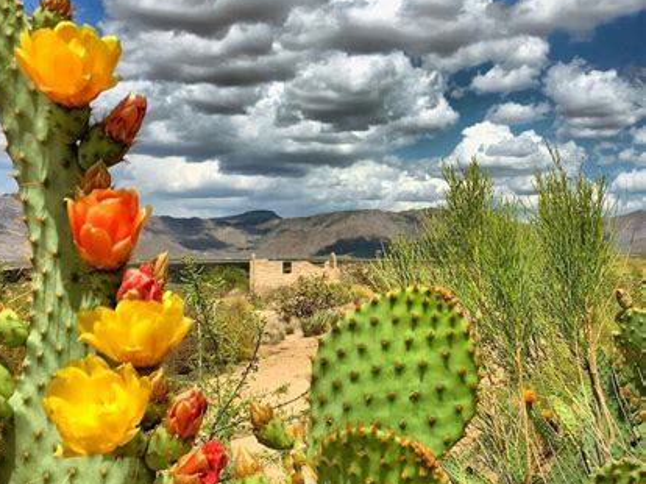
Looking at this photo, what's the depth of the orange cactus flower @ (106, 225) in centimeters? Just the number.

83.8

I need to know which of pixel (61, 303) and the yellow cactus flower @ (136, 330) is farther from the camera.

pixel (61, 303)

Report the depth value at pixel (55, 46). Answer in centimeters. Just the number.

87.2

Checking: how far is the orange cactus flower @ (106, 225) from the yellow cactus flower @ (136, 330) in centimeters? Just the number.

7.6

Which one is deeper in the image, pixel (378, 395) or pixel (64, 113)?

pixel (378, 395)

